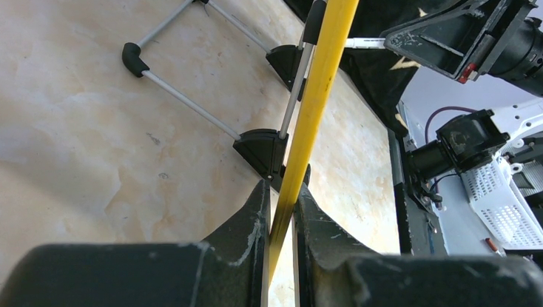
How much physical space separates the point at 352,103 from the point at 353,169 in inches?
6.73

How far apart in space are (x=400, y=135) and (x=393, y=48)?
365 millimetres

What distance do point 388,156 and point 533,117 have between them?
0.760ft

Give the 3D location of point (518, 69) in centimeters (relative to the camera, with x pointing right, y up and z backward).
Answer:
(25.1, 8.5, -31.3)

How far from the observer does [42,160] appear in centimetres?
15.1

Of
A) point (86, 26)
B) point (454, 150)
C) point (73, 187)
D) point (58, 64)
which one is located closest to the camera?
point (73, 187)

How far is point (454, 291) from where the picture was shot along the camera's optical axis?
0.101ft

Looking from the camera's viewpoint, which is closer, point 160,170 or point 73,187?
point 73,187

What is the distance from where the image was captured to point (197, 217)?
0.20 meters

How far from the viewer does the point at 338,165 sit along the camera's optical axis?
385 millimetres

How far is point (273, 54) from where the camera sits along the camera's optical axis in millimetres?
358

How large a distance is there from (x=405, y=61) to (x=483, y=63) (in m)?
0.27

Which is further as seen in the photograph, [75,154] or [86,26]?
[86,26]

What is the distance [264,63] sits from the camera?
14.40 inches

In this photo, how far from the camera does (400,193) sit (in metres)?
0.49

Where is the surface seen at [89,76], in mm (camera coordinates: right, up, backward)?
(-108, 46, -190)

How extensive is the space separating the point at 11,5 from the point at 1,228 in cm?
12.5

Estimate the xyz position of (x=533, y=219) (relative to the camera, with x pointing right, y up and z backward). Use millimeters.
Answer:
(776, -195, -916)

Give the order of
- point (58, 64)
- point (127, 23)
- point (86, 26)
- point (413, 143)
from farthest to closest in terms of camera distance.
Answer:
point (413, 143) > point (127, 23) > point (86, 26) > point (58, 64)

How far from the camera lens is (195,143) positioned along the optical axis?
0.23 meters

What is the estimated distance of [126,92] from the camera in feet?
0.67

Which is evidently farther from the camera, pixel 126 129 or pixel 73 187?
pixel 126 129

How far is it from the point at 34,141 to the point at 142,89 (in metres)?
0.08
